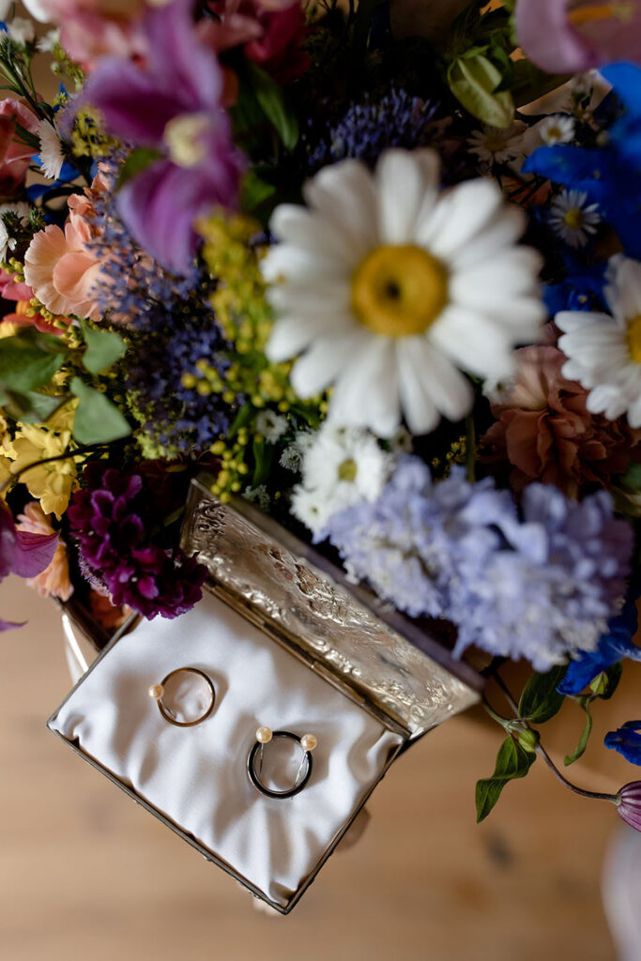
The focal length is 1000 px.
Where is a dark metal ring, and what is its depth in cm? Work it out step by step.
Position in the image: (267, 789)
Endpoints: (249, 778), (312, 757)
Size in the image = √((312 − 249)² + (778 − 757)²) = 66 px
True size ≈ 2.2 cm
Depth = focal length × true size ÷ size in the image = 1000 × 2.2 ÷ 66 = 33.3 cm
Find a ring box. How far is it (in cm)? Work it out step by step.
Position in the image: (275, 682)
Endpoints: (148, 809), (371, 594)
Size in the image = √((371 − 148)² + (809 − 594)²) = 310 px
True size ≈ 10.2 cm
Depth = focal length × true size ÷ size in the image = 1000 × 10.2 ÷ 310 = 32.9 cm
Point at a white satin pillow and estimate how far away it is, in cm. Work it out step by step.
Position in the image: (227, 742)
Endpoints: (100, 662), (348, 819)
Size in the image = √((348 − 100)² + (819 − 662)²) = 294 px
True size ≈ 9.7 cm
Depth = focal length × true size ÷ size in the image = 1000 × 9.7 ÷ 294 = 33.0 cm
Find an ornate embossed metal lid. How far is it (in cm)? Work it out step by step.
Position in the image: (326, 616)
Endpoints: (188, 510), (458, 711)
Size in the image = √((458 − 188)² + (711 − 510)²) = 337 px
True size ≈ 10.3 cm
Depth = focal length × true size ÷ size in the image = 1000 × 10.3 ÷ 337 = 30.6 cm
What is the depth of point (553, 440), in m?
0.270
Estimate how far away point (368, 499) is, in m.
0.230
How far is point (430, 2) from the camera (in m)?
0.278
